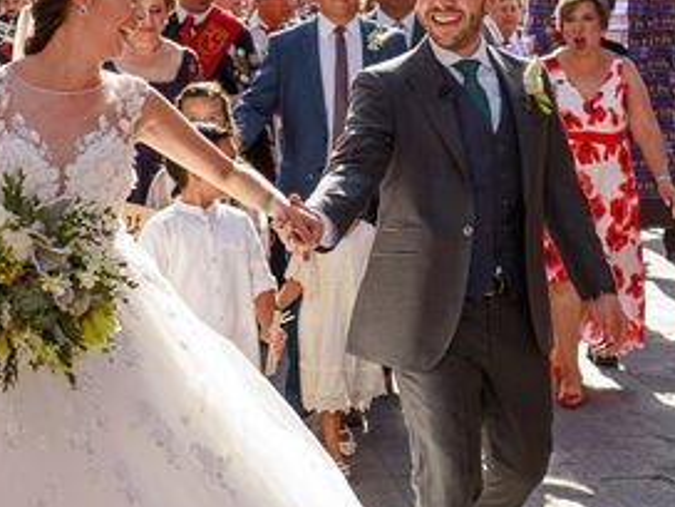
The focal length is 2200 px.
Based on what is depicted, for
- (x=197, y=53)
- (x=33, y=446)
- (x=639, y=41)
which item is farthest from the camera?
(x=639, y=41)

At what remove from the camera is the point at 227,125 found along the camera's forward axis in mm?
8094

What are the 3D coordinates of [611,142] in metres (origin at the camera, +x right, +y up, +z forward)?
(1.23, 0.50, 9.99)

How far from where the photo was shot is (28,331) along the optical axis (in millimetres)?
4538

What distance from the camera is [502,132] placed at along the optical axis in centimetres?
553

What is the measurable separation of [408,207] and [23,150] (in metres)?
1.03

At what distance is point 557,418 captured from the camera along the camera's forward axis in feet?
30.7

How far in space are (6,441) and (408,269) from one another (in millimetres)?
1295

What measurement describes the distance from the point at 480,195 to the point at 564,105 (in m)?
4.52

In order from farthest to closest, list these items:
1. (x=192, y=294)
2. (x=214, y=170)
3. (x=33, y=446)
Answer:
(x=192, y=294) > (x=214, y=170) > (x=33, y=446)

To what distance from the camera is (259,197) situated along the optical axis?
544 centimetres

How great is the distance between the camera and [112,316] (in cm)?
468

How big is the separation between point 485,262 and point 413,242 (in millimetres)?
186

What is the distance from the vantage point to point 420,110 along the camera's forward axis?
5.47 meters

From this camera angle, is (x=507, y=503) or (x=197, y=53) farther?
(x=197, y=53)

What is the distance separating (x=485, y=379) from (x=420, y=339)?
247 millimetres

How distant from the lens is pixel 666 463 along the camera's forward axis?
8.53 metres

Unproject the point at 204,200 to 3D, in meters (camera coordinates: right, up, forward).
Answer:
(-0.47, 0.19, 7.73)

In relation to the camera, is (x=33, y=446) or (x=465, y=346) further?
(x=465, y=346)

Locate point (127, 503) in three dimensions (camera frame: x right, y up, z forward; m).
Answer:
(-0.43, -0.51, 4.52)

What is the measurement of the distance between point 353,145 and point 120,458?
1285mm

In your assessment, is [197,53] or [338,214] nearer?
[338,214]

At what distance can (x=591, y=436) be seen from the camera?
9.09m
